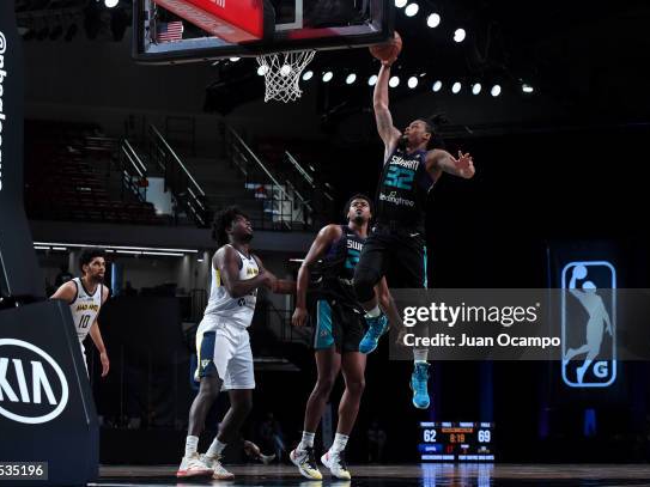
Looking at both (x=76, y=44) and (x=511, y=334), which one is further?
(x=76, y=44)

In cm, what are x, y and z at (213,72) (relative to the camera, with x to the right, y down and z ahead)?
(-268, -412, 2739)

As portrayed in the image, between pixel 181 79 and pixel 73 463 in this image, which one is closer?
pixel 73 463

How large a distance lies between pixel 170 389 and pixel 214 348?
940 centimetres

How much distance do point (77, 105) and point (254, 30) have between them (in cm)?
1961

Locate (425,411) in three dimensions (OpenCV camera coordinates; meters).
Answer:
(1.94, 3.23, 21.97)

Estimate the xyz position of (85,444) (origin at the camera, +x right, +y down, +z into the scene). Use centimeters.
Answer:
(-129, 109, 615)

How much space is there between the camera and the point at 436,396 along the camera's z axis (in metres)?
21.5

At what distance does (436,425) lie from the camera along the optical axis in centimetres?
1989

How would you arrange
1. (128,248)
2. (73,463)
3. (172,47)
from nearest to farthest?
(73,463), (172,47), (128,248)

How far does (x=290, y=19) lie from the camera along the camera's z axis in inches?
316

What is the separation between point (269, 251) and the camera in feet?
80.5

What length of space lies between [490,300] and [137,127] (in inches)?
418

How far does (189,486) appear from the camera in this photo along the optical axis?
23.6ft

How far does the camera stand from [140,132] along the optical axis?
26.9 meters

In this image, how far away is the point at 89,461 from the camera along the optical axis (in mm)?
6131

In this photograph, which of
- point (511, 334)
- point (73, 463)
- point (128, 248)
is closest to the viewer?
point (73, 463)

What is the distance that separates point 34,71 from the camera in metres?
26.3

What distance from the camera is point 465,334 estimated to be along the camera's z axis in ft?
66.6

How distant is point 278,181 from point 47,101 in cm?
575

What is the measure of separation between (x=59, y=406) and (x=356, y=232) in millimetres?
3555

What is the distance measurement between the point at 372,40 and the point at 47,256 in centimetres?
1948
